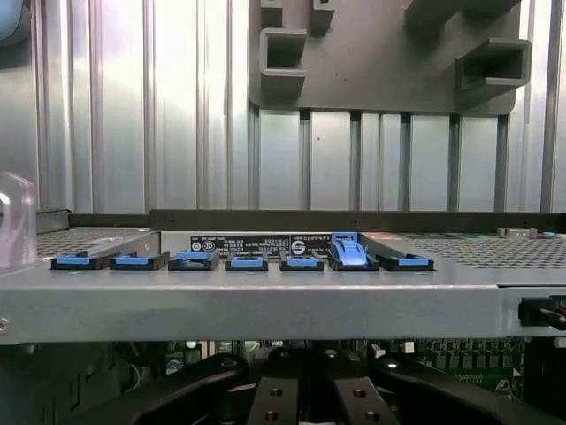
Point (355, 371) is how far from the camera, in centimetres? 10 centimetres
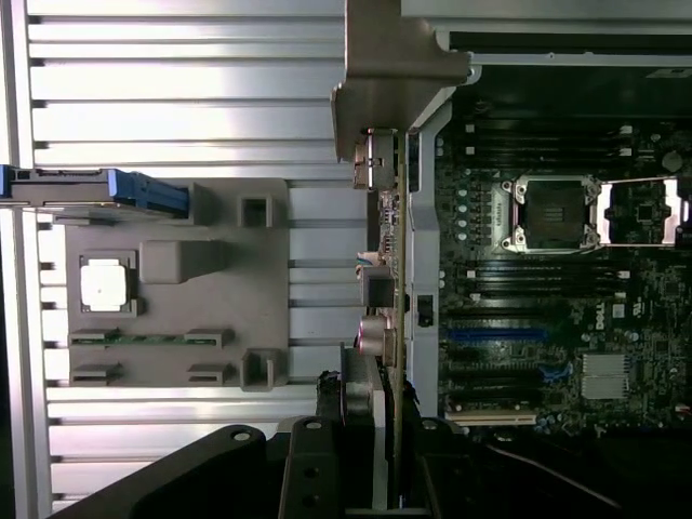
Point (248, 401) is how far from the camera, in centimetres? 43 centimetres
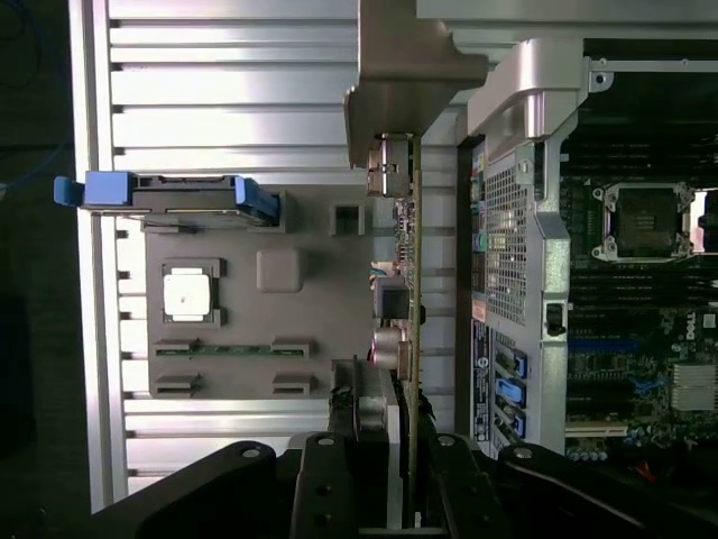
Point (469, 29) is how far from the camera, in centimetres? 42 centimetres
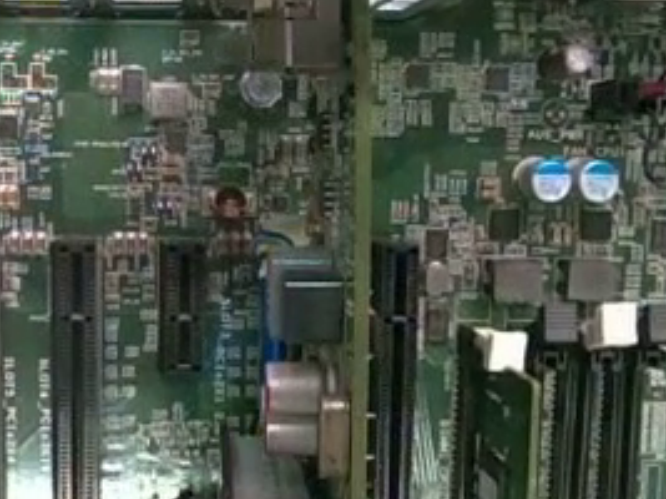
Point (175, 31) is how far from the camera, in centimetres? 19 centimetres
